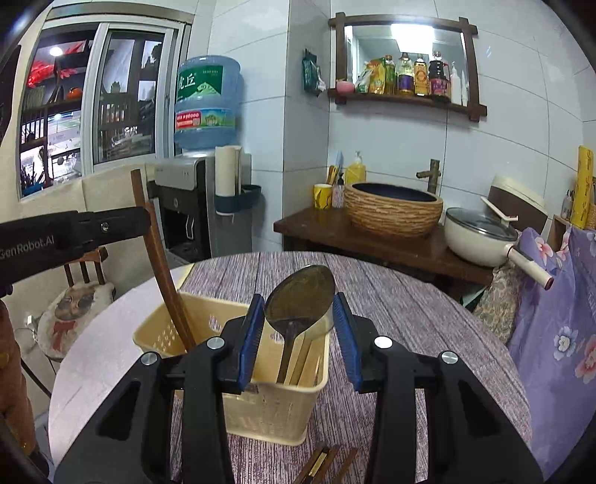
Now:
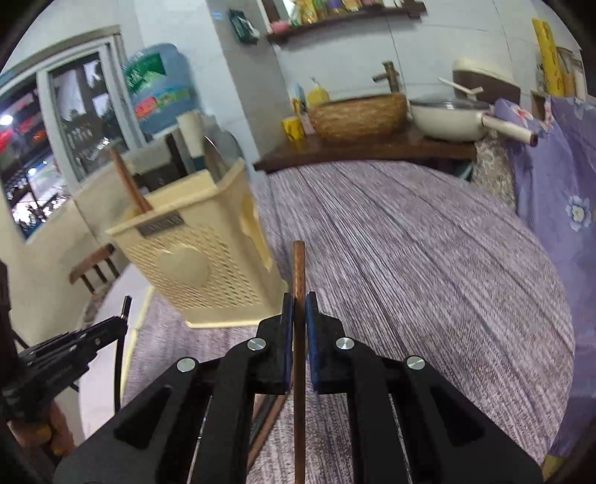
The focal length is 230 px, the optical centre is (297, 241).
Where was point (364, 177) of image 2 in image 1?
[390, 293]
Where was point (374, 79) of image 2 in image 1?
[418, 175]
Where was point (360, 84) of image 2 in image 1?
[400, 173]
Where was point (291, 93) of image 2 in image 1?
[330, 158]
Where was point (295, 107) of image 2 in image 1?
[330, 174]
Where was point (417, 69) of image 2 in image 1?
[459, 173]
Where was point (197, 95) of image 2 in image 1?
[242, 127]
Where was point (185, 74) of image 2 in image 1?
[238, 100]
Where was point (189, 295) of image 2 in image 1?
hidden
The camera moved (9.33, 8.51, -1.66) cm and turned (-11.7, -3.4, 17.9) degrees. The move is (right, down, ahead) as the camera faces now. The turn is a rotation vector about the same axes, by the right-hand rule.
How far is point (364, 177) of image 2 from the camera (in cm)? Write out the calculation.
In image 1: (390, 293)
Lens distortion: too large to triangulate
Estimated depth ≈ 45.7 cm
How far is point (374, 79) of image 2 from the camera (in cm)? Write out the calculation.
In image 1: (418, 175)
Lens distortion: too large to triangulate
Estimated depth ≈ 71.8 cm
